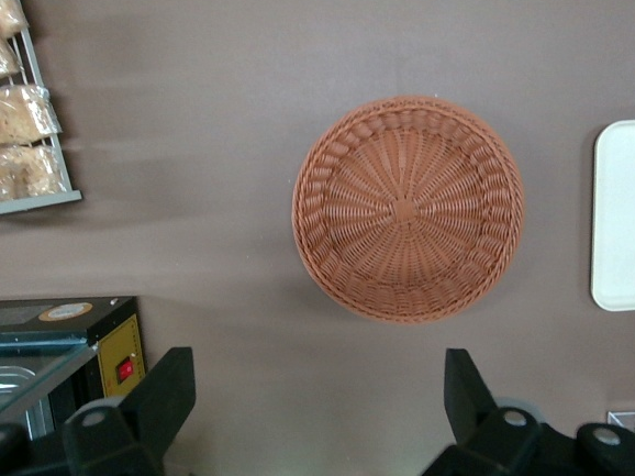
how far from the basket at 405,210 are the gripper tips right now Roughly 43 cm.
